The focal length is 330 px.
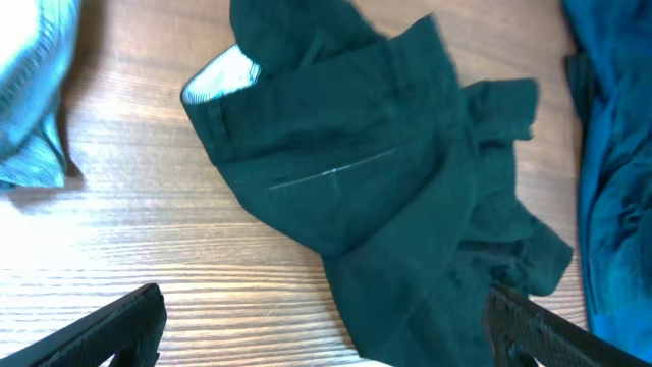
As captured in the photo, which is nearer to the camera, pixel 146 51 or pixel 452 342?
pixel 146 51

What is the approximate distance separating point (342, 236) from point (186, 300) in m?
0.15

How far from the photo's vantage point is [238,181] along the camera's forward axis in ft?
0.95

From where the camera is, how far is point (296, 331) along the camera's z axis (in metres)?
0.31

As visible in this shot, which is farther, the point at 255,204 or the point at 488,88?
the point at 488,88

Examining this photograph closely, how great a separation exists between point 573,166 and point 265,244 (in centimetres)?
49.4

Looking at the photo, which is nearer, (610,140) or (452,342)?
(452,342)

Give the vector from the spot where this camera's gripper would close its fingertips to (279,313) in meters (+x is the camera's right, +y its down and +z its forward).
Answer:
(-0.042, 0.086, 0.210)

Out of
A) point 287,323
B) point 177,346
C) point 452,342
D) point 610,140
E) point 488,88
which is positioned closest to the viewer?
point 177,346

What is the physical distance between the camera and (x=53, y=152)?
0.777 feet

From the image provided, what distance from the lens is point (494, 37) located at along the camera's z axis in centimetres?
46.9

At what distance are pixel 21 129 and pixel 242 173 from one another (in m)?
0.15

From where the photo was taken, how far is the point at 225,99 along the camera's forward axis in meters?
0.27

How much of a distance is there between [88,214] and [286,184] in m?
0.16

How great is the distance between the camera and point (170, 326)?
268mm

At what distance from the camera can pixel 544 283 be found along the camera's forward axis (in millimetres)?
404

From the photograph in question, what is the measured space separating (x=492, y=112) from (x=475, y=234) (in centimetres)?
14.5

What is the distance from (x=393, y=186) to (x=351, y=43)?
143 mm

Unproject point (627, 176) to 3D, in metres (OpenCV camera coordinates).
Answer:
(0.469, -0.012, 0.510)

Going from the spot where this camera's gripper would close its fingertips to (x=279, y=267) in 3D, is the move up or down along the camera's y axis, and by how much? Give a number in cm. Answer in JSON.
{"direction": "down", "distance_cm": 4.4}

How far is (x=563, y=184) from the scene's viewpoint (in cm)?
49.7

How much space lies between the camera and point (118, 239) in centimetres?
26.0

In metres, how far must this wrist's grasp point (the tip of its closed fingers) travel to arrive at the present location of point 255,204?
0.21

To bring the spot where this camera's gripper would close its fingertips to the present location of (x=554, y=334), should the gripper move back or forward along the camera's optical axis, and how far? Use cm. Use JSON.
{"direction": "back", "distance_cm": 2.8}

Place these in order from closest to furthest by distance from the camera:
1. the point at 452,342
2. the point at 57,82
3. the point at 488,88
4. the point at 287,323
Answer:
1. the point at 57,82
2. the point at 287,323
3. the point at 452,342
4. the point at 488,88

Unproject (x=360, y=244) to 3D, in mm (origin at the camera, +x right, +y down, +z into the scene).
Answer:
(32, 57, 317)

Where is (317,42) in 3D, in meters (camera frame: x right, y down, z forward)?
(-0.008, -0.130, 0.302)
